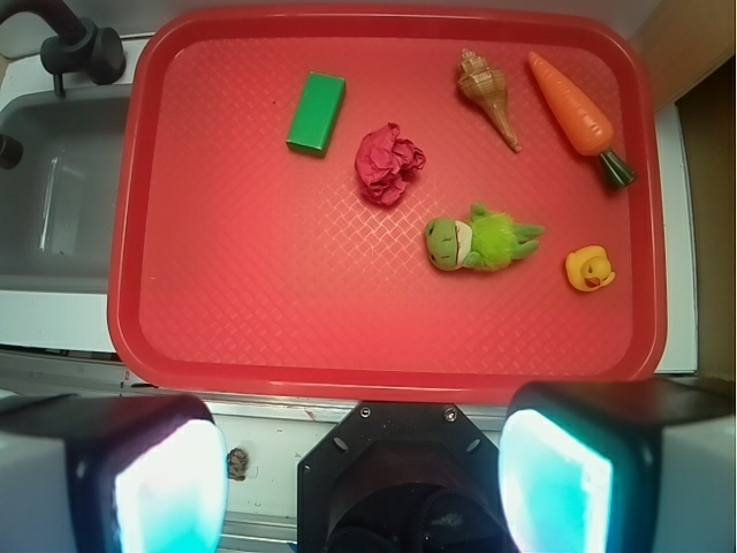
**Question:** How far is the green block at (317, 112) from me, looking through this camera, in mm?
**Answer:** roughly 279 mm

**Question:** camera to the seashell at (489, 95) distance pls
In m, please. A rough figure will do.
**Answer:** roughly 0.27 m

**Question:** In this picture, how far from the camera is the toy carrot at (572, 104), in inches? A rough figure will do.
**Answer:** roughly 10 in

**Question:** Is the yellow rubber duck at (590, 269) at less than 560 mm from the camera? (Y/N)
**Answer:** Y

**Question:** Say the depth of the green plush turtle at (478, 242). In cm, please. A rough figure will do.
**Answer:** roughly 25 cm

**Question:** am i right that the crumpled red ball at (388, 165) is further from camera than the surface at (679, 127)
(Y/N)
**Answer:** N

